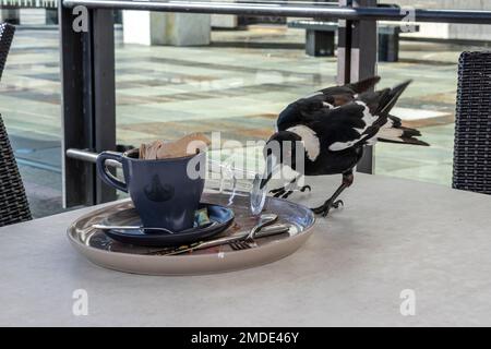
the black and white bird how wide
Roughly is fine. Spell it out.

Twelve centimetres.

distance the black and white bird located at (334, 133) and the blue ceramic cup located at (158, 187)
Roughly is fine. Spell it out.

Twenty-six centimetres.

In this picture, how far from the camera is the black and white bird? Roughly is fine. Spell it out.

One hundred sixty-two centimetres.

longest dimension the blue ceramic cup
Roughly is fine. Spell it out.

Twelve centimetres.

